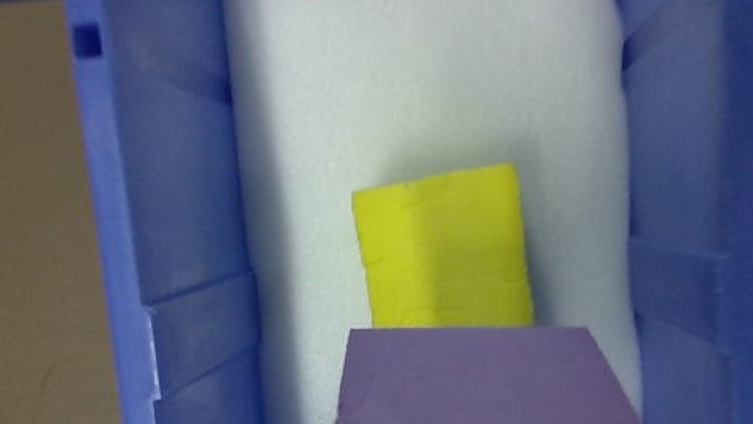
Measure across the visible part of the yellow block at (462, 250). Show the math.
Physical size ≈ 5.8 cm
Edges: (363, 261), (523, 244)
Apparent size = √((523 − 363)² + (261 − 244)²) = 161 px
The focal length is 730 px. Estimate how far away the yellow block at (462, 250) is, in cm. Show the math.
Distance = focal length × physical size / apparent size = 730 × 5.8 / 161 = 26.3 cm
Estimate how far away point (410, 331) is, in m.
0.174
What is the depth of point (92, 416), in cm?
32.6
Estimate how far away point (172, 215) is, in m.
0.236
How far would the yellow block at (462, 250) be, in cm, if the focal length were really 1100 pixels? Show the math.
Distance = focal length × physical size / apparent size = 1100 × 5.8 / 161 = 39.6 cm
